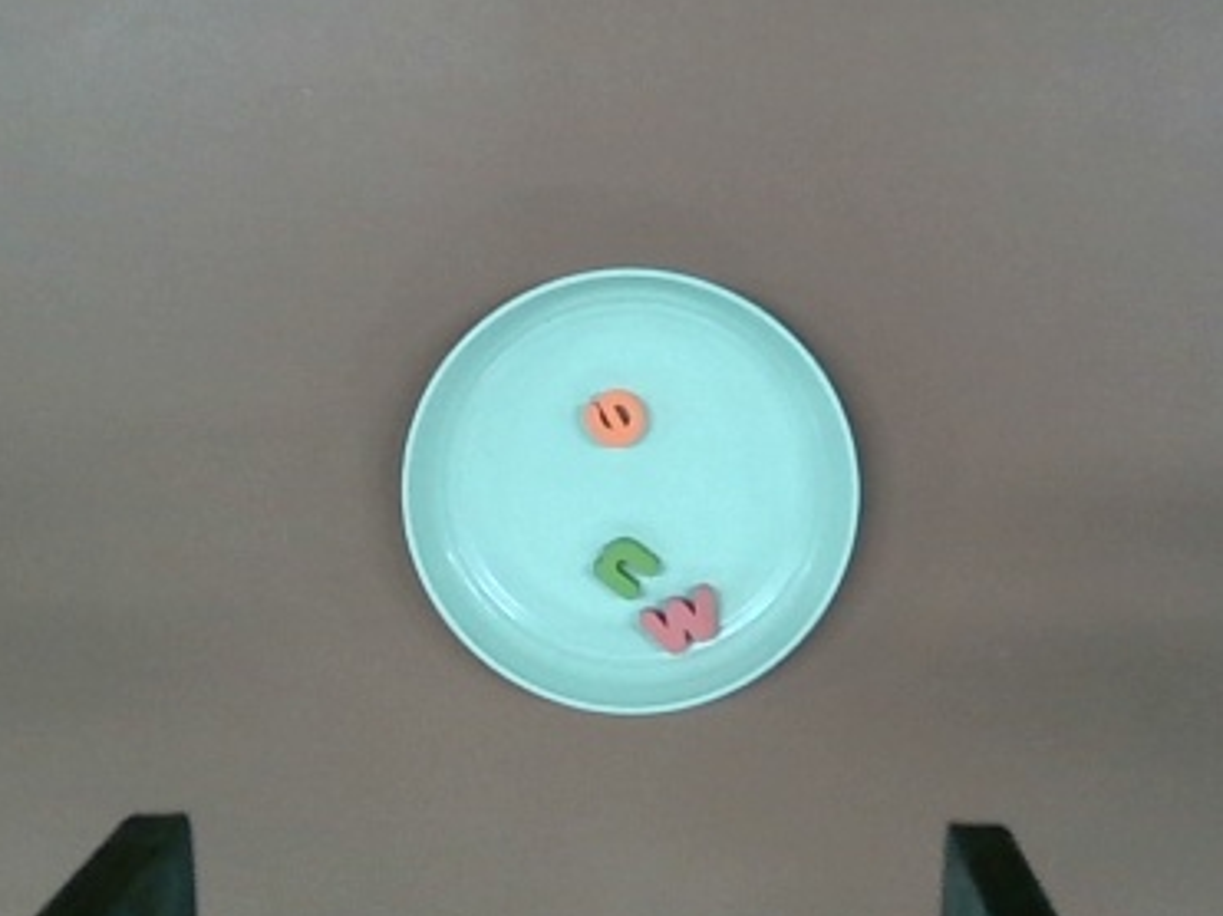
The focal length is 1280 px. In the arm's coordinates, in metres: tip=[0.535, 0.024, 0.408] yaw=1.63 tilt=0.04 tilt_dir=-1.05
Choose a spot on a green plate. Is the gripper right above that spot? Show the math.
Green plate: pixel (489, 548)
Going straight down, the gripper lands at: (666, 398)
Offset right in the image ~ -0.081 m
Offset up in the image ~ -0.068 m
Image right, in the arm's axes = (cos(yaw), sin(yaw)) = (cos(1.63), sin(1.63)) = (-0.059, 0.998)
Image up, in the arm's axes = (-sin(yaw), cos(yaw)) = (-0.998, -0.059)
Move = offset right * image right + offset up * image up = -0.081 * (-0.059, 0.998) + (-0.068) * (-0.998, -0.059) = (0.073, -0.077) m
New position = tip + move = (0.535, 0.024) + (0.073, -0.077) = (0.608, -0.053) m
Length of the move = sqrt(0.073**2 + (-0.077)**2) = 0.106 m
Lined up (within 0.02 m)? 0.106 >= 0.02, so no
